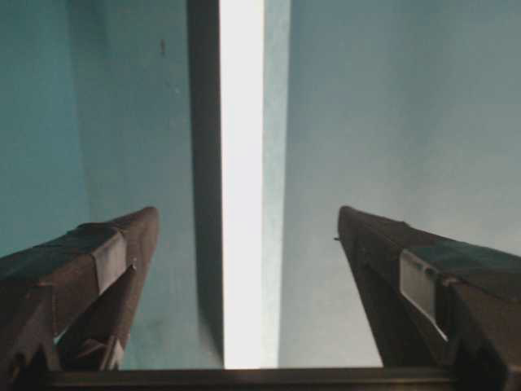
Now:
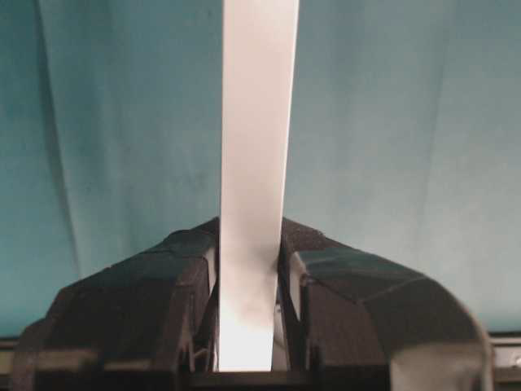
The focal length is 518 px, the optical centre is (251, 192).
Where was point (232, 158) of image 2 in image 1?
moved
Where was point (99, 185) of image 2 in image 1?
out of view
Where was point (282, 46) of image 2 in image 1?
moved
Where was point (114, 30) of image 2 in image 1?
out of view
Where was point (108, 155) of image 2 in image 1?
out of view
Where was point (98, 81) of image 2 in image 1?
out of view
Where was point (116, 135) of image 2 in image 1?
out of view
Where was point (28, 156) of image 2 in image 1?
out of view
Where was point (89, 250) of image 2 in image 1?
out of view
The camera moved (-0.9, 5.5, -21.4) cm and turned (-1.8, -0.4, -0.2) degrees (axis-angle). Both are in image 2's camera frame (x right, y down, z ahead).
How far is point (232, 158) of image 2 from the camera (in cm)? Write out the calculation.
Match in image 1: it moved, so can't triangulate
Depth by eye ≈ 12.0 cm
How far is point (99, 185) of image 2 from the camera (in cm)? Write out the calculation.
Match in image 1: out of view, so can't triangulate
Depth by eye ≈ 46.4 cm
